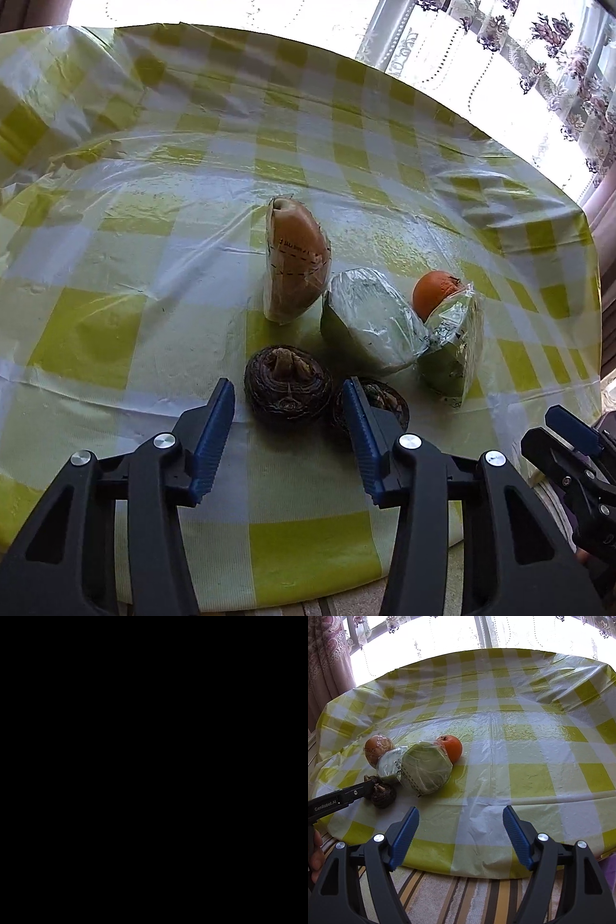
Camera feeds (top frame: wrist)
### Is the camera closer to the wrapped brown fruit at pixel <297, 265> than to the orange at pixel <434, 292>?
yes

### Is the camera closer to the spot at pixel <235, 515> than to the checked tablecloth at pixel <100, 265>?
yes

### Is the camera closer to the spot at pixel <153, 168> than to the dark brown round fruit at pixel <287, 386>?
no

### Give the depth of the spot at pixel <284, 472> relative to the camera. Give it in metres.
0.114m

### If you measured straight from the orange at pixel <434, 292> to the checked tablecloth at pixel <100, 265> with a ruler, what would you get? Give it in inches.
8.7in

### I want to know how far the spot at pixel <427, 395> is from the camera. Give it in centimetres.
16.7cm

